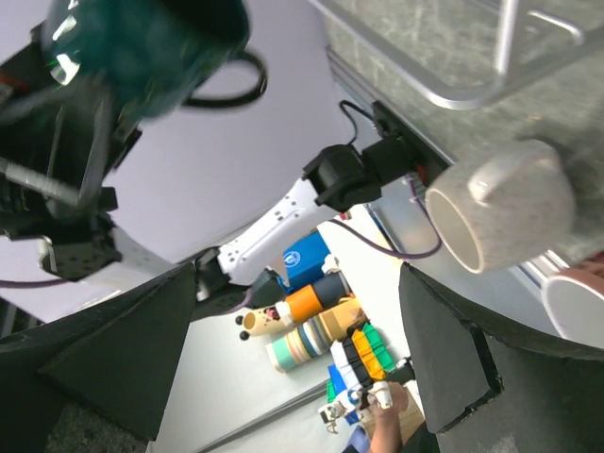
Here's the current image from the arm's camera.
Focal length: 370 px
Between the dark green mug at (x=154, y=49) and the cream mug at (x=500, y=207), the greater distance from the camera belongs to the cream mug.
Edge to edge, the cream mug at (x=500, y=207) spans 10.4 centimetres.
